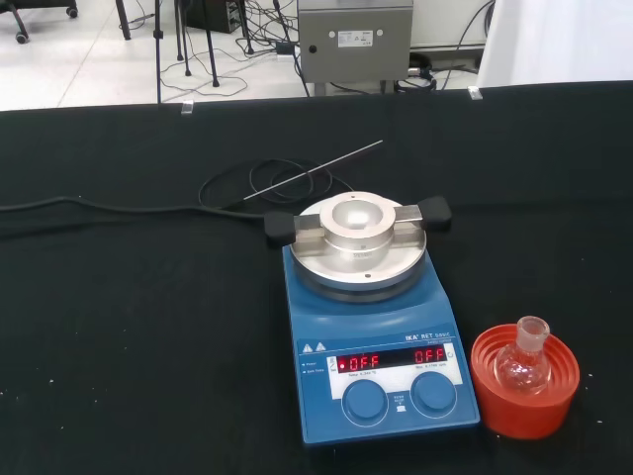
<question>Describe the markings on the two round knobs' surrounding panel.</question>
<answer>Small dark print on white</answer>
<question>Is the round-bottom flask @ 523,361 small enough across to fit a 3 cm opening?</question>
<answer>No.</answer>
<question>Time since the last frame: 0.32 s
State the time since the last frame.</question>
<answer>The time since the last frame is 0.32 s.</answer>
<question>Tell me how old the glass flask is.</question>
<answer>Can't tell from the photo</answer>
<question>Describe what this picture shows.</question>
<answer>A blue hotplate stirrer with a metal heating block sits on a black surface beside a small glass flask in a red holder, with a metal probe and cable behind it.</answer>
